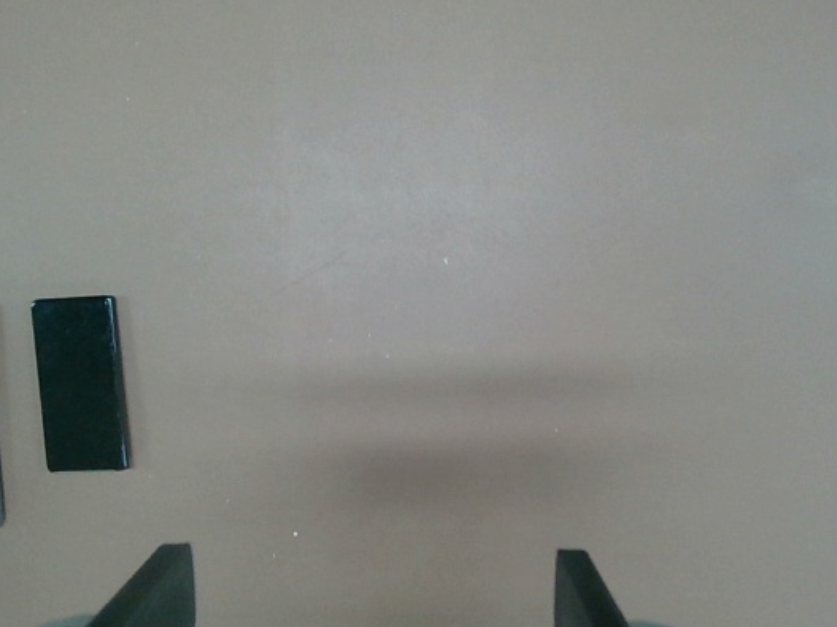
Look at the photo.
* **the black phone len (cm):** 15.4
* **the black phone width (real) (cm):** 7.5
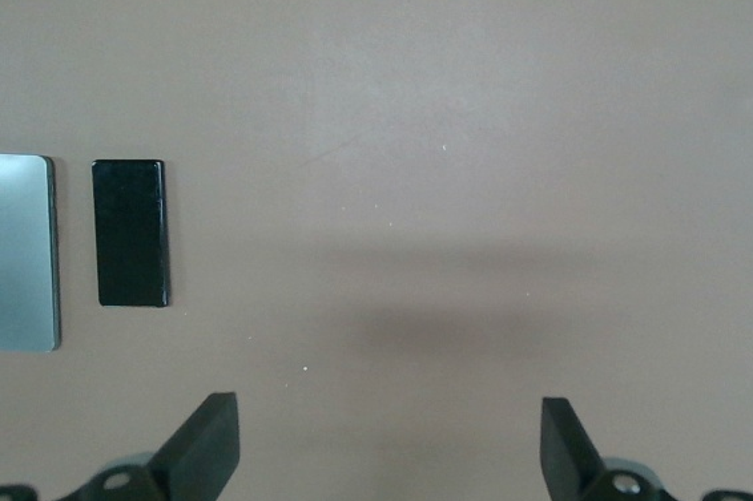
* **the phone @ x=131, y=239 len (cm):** 15.4
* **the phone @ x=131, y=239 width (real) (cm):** 7.4
